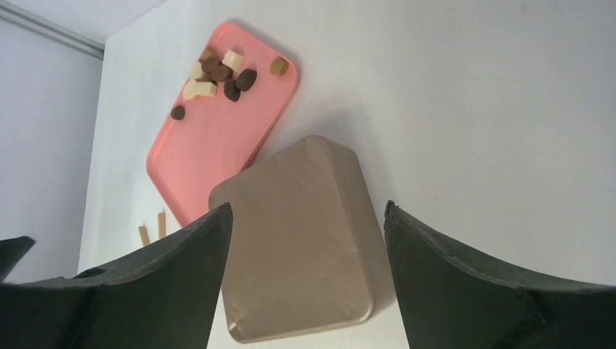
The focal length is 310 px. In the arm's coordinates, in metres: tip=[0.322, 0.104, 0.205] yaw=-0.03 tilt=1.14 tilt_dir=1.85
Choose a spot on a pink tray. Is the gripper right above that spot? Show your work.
Pink tray: pixel (208, 143)
Going straight down, the gripper lands at: (416, 216)
Offset right in the image ≈ -0.320 m
Offset up in the image ≈ 0.118 m
Image right, in the arm's axes = (cos(yaw), sin(yaw)) = (cos(-0.03), sin(-0.03)) = (1.000, -0.030)
Image up, in the arm's axes = (-sin(yaw), cos(yaw)) = (0.030, 1.000)
Move = offset right * image right + offset up * image up = -0.320 * (1.000, -0.030) + 0.118 * (0.030, 1.000) = (-0.316, 0.128) m
Goal = tip + move = (0.322, 0.104) + (-0.316, 0.128) = (0.006, 0.232) m
Length of the move = sqrt((-0.316)^2 + 0.128^2) = 0.341 m
Lined up (within 0.02 m)? 0.341 >= 0.02, so no
